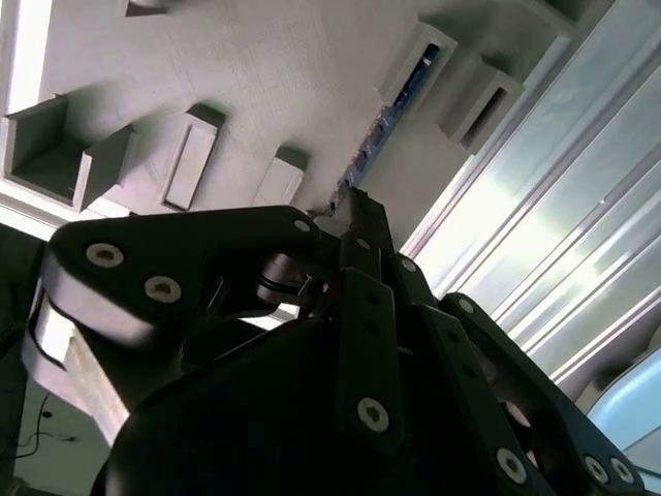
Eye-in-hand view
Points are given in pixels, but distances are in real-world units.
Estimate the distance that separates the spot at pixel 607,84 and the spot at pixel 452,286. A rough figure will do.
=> Somewhere around 0.14 m.
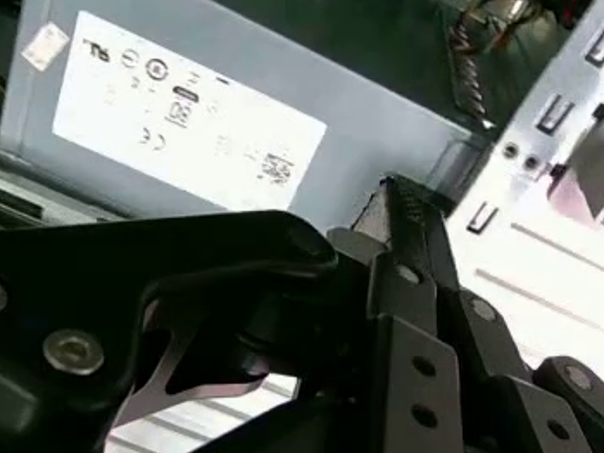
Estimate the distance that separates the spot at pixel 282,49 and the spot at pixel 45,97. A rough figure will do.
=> Somewhere around 0.08 m.
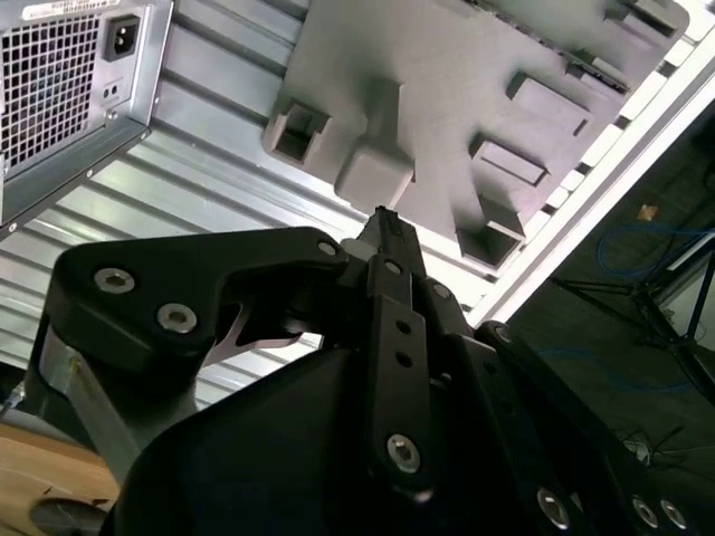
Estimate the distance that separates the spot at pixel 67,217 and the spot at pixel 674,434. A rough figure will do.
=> Somewhere around 2.21 m.
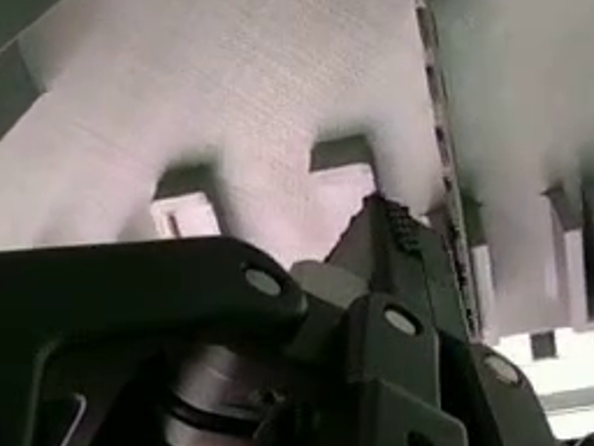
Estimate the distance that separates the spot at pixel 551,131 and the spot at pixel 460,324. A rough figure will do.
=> Somewhere around 0.14 m.
